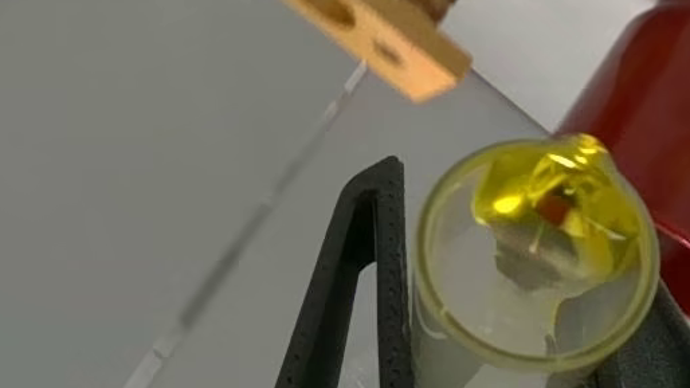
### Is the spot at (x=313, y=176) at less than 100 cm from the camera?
yep

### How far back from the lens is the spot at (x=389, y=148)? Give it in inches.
About 18.1 in from the camera.

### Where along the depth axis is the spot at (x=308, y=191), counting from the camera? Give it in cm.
I'd say 45.0 cm.

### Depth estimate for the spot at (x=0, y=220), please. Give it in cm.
Its depth is about 41.9 cm.

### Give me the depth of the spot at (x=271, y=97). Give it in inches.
That's 17.5 in.

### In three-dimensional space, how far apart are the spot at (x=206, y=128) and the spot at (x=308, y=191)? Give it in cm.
About 6.0 cm, straight-line.

